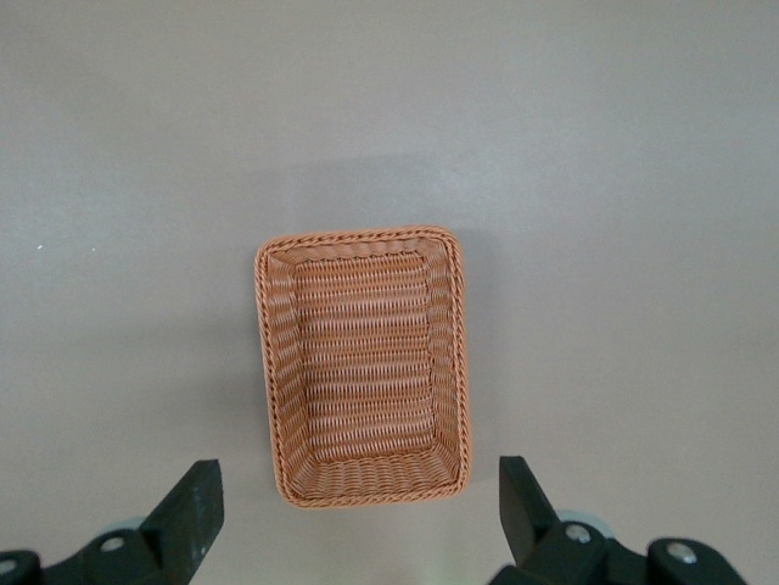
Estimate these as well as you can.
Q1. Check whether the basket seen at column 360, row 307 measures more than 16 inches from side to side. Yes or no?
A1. no

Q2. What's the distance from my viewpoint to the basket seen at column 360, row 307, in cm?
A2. around 61.1 centimetres

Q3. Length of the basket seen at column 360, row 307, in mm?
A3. around 340 millimetres

